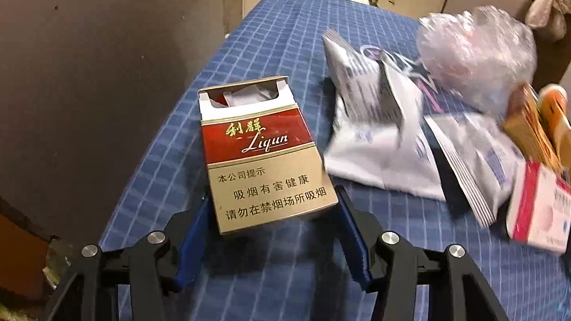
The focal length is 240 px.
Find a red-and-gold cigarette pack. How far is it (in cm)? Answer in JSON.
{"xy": [262, 154], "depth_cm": 11.4}
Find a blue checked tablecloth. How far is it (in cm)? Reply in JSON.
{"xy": [273, 299], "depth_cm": 9.2}
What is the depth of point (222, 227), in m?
0.09
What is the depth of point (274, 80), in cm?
14.5
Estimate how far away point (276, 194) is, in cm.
10.3
